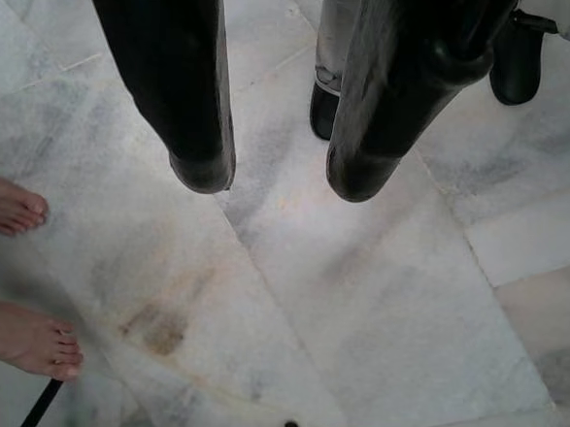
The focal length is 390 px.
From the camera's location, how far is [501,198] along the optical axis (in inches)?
22.82

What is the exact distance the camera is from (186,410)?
63.2 centimetres

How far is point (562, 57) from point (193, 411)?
0.780 m

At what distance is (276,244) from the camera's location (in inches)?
23.63

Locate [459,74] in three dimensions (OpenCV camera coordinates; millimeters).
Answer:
(27, -21, 59)

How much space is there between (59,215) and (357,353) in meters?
0.524

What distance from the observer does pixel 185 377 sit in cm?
62.6

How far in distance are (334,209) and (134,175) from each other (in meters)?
0.315

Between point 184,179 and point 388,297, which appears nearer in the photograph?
point 184,179

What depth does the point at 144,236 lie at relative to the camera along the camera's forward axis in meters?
0.606

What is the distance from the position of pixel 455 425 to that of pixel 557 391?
164 mm

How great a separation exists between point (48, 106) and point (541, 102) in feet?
2.438

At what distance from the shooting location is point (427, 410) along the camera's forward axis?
619 millimetres

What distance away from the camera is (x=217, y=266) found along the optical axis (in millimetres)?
607

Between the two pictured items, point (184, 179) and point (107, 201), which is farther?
point (107, 201)

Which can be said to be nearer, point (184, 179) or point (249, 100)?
point (184, 179)

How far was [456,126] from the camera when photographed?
1.872ft

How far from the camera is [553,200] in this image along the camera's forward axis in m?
0.578

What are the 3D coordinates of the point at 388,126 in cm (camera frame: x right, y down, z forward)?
(1.8, -1.5, 6.7)

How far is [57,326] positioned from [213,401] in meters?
0.270

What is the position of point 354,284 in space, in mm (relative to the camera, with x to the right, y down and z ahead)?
(108, 110, 603)
